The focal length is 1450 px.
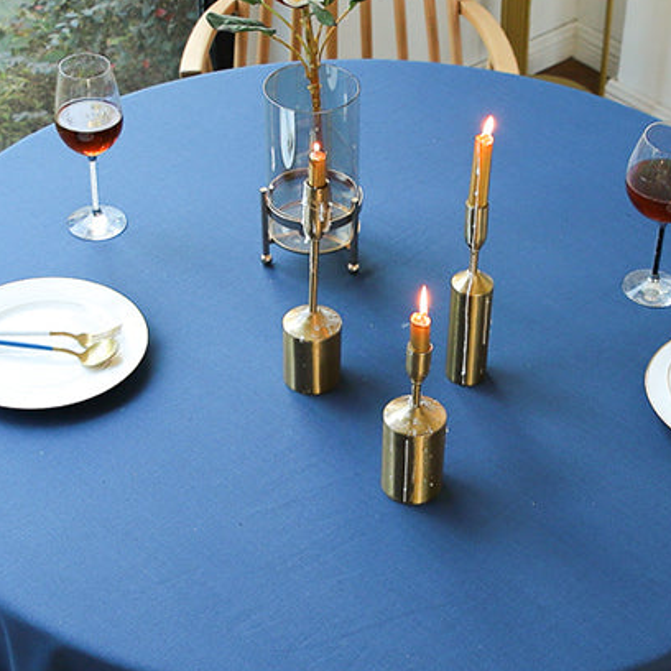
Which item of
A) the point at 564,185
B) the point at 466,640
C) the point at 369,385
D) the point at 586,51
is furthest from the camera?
the point at 586,51

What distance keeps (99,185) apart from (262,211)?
29 cm

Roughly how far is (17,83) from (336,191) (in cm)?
132

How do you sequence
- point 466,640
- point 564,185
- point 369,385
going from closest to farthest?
1. point 466,640
2. point 369,385
3. point 564,185

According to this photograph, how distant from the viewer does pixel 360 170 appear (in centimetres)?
200

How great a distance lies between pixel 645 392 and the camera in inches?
64.1

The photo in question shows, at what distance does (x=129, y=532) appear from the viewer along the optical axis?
1465mm

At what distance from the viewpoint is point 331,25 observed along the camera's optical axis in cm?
172

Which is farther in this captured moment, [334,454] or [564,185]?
[564,185]

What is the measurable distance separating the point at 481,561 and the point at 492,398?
0.85 feet

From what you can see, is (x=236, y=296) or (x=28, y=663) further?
(x=236, y=296)

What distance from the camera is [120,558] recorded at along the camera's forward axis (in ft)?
4.71

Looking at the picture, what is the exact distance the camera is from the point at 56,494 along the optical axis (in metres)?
1.51

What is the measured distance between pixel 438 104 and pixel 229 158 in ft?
1.08

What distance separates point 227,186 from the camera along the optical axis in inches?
77.7

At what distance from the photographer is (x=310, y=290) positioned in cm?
168

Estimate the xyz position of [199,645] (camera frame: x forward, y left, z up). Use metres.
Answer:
(1.35, 0.13, -0.29)

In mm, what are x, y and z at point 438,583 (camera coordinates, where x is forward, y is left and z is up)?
(1408, -101, -243)

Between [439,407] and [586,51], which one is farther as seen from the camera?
[586,51]

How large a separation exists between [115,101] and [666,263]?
2.39 ft

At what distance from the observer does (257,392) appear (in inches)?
64.8

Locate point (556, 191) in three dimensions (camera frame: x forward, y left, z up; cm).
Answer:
(196, -30, 19)

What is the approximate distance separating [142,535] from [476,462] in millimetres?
364
